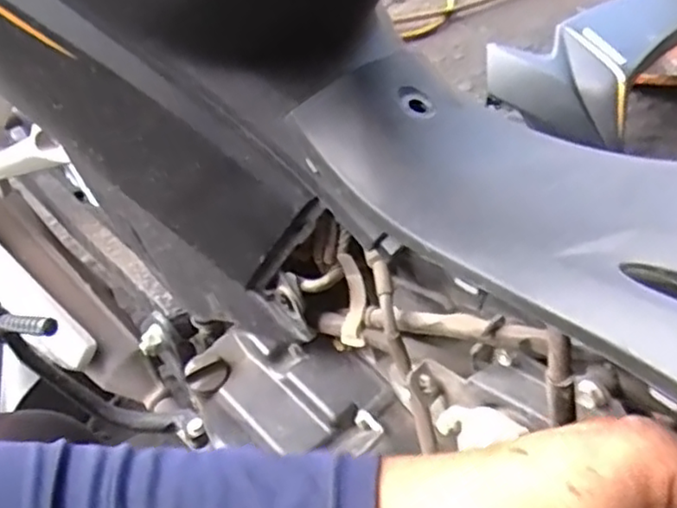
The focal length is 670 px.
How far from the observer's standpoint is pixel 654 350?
0.224 meters

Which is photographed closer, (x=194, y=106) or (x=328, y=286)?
(x=194, y=106)

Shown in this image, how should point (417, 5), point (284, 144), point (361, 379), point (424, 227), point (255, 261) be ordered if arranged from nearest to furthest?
1. point (424, 227)
2. point (284, 144)
3. point (255, 261)
4. point (361, 379)
5. point (417, 5)

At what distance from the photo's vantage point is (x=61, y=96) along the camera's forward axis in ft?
1.264

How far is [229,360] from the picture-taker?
18.74 inches

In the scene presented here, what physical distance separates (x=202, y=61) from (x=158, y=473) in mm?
214

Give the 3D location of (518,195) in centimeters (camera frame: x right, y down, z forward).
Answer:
(8.0, -2.7, 30.4)

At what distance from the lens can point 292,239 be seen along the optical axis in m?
0.386

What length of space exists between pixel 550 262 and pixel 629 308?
0.040 m

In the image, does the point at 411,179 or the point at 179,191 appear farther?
the point at 179,191

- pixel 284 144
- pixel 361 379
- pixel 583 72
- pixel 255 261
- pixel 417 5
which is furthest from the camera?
pixel 417 5

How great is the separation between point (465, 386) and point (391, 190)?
0.112 metres

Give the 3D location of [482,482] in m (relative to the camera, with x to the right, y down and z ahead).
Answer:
(0.046, 0.072, 0.217)

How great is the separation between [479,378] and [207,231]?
0.179 metres

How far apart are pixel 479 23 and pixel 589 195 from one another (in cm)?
137.6

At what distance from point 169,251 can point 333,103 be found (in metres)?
0.174

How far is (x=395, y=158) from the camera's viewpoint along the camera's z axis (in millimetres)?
341

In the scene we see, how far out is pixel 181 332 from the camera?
0.558 metres

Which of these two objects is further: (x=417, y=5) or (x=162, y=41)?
(x=417, y=5)

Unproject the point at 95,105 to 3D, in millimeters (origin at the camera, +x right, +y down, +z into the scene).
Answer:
(-141, -86, 380)

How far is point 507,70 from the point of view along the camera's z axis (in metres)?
1.169

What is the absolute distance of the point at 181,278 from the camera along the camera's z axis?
477 mm

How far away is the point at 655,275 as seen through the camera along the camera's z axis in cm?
24.2
